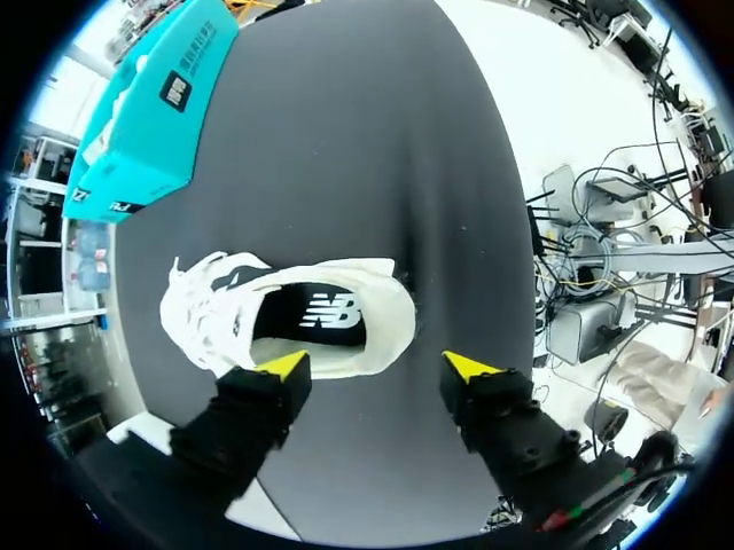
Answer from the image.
Operator: What depth does the camera see pixel (518, 314) at? No need to be exact. Reply in plain English.
Robot: Pixel (518, 314) sits about 22 cm away.
Operator: Determine the distance from pixel (501, 186) to pixel (241, 130). No need to be exact. Reply in plain English.
Robot: The distance is about 33 cm.
Operator: How far does the camera sit from pixel (354, 454)? No need to be exact. Reply in plain English.
Robot: About 24 cm from the camera.
Operator: Measure the straight-line distance from pixel (470, 185) to pixel (479, 146). No need to be exact. Reply in plain English.
Robot: Roughly 5 cm.
Operator: Camera distance of pixel (392, 462)? No need to be exact. Reply in plain English.
Robot: It's roughly 23 cm from the lens.
Operator: What's the camera depth reading for pixel (479, 146)? No need to be exact. Reply in plain English.
Robot: It's about 22 cm away.
